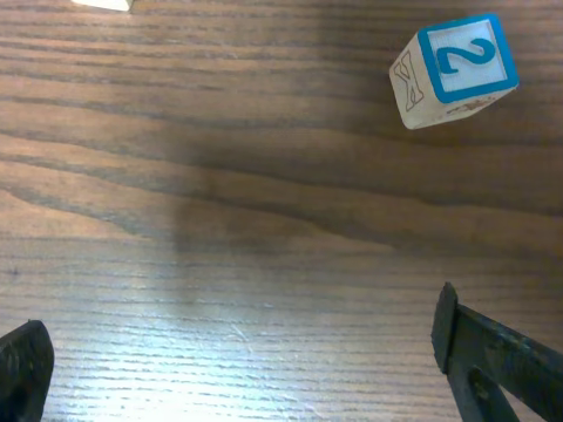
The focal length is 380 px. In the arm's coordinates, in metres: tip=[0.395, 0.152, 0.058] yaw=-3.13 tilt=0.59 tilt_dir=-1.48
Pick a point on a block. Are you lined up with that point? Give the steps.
Block: pixel (453, 72)
Going straight down, the gripper lands at: (242, 317)
Offset right in the image: about 0.077 m
Offset up in the image: about 0.089 m
Image right, in the arm's axes = (cos(yaw), sin(yaw)) = (cos(-3.13), sin(-3.13)) = (-1.000, -0.012)
Image up, in the arm's axes = (-sin(yaw), cos(yaw)) = (0.012, -1.000)
Move = offset right * image right + offset up * image up = 0.077 * (-1.000, -0.012) + 0.089 * (0.012, -1.000) = (-0.076, -0.090) m
Target = tip + move = (0.395, 0.152) + (-0.076, -0.090) = (0.319, 0.062) m
Length of the move = sqrt((-0.076)^2 + (-0.090)^2) = 0.118 m
Lined up (within 0.02 m)? 0.118 >= 0.02, so no
